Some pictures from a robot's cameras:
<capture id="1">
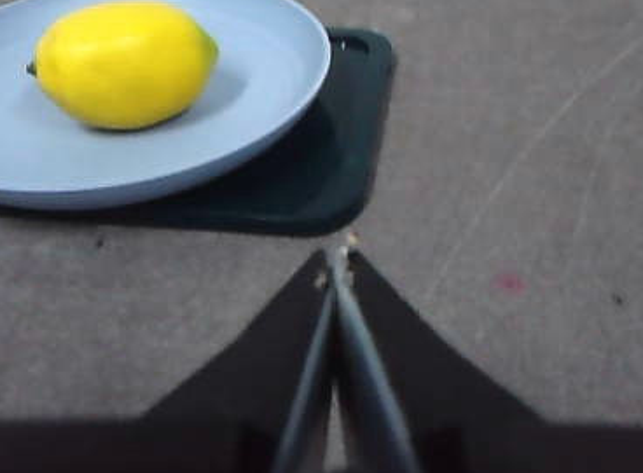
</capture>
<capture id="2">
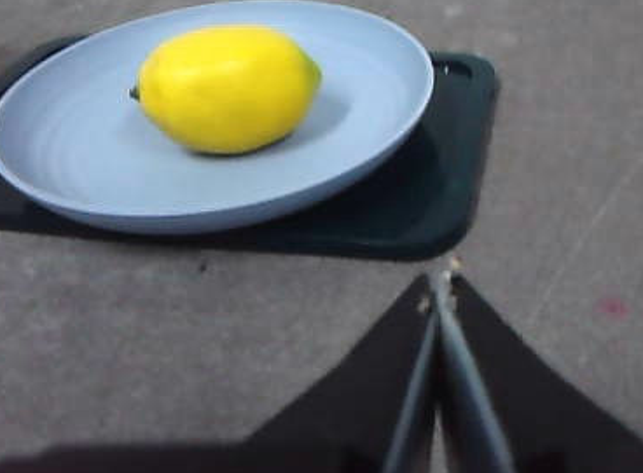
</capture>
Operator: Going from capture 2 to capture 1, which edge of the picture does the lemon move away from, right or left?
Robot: Right.
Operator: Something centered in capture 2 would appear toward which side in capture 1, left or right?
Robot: Left.
